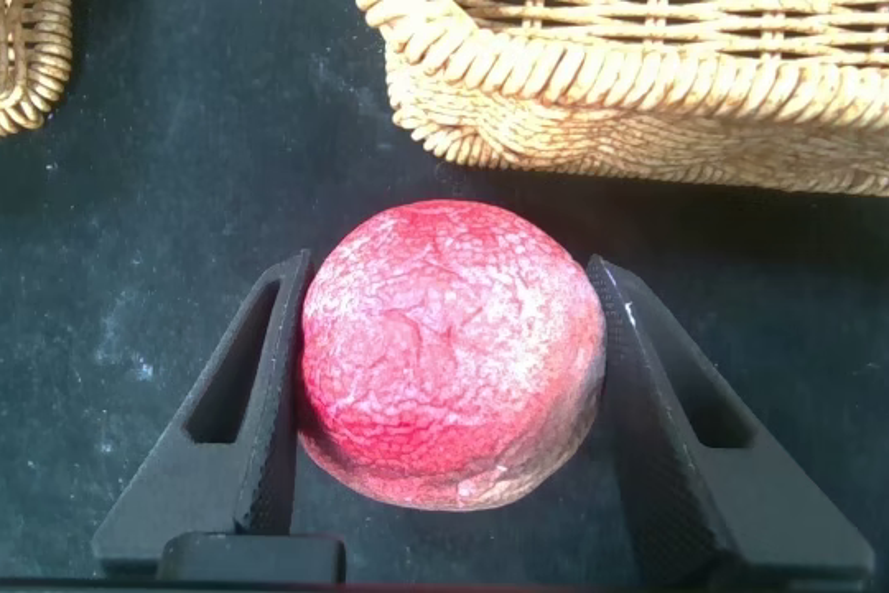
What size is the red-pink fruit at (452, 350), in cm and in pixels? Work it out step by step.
Real size: about 6.3 cm
Edges: (447, 510), (458, 202)
Size in pixels = sqrt((458 - 447)^2 + (510 - 202)^2) = 308 px
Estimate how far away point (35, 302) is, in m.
0.16
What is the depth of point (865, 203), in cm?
14.2
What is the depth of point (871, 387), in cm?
14.6
